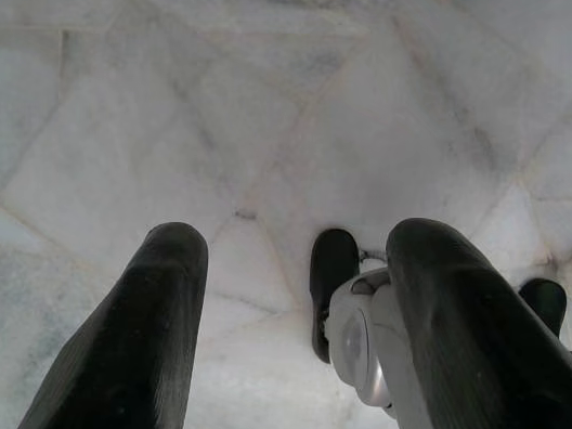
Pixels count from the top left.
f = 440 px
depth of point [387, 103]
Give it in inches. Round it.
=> It's about 26 inches away.
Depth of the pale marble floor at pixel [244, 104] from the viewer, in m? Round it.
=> Its depth is about 0.65 meters.
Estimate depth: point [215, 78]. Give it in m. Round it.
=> Maybe 0.65 meters.
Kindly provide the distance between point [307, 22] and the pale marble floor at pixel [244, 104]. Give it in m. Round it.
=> approx 0.15 meters
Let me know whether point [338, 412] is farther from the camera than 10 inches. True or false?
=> True
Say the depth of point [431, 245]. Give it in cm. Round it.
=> 9 centimeters, roughly.
